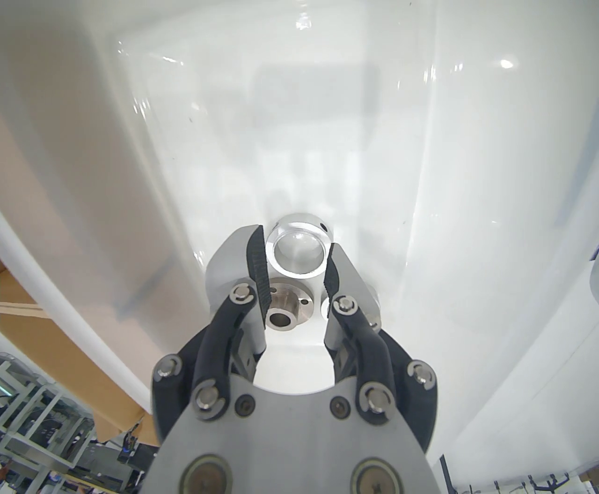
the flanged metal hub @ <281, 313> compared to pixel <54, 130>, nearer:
Pixel <54, 130>.
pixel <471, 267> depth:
0.17 meters.
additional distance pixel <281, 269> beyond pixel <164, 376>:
0.10 meters.
